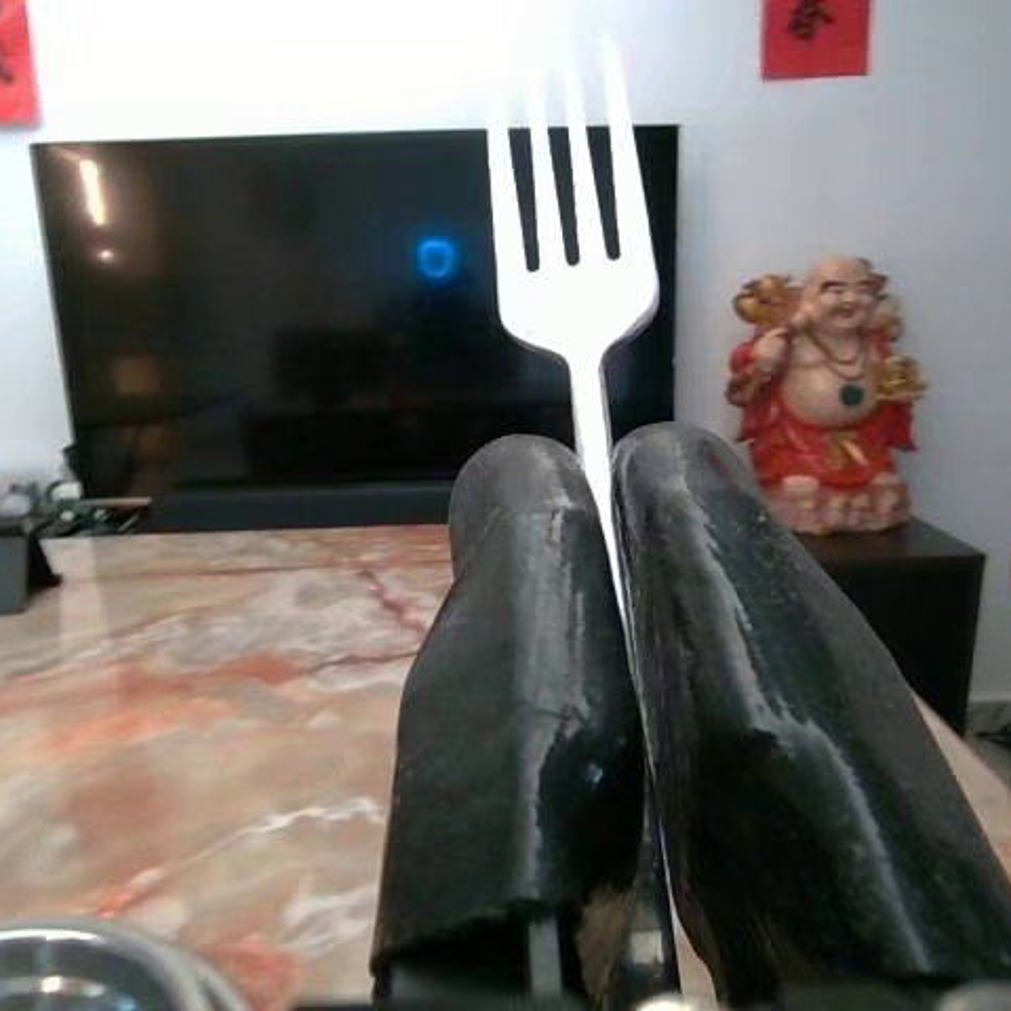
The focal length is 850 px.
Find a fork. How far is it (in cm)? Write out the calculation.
Location: (569, 310)
Opposite edges: (516, 339), (647, 318)
Span in pixels = √((647 - 516)² + (339 - 318)²) = 133 px
Real span ≈ 1.9 cm
Depth = focal length · real span / span in pixels = 850 · 1.9 / 133 = 12.1 cm
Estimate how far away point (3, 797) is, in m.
0.438
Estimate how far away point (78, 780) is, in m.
0.450
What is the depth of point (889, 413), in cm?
145.5
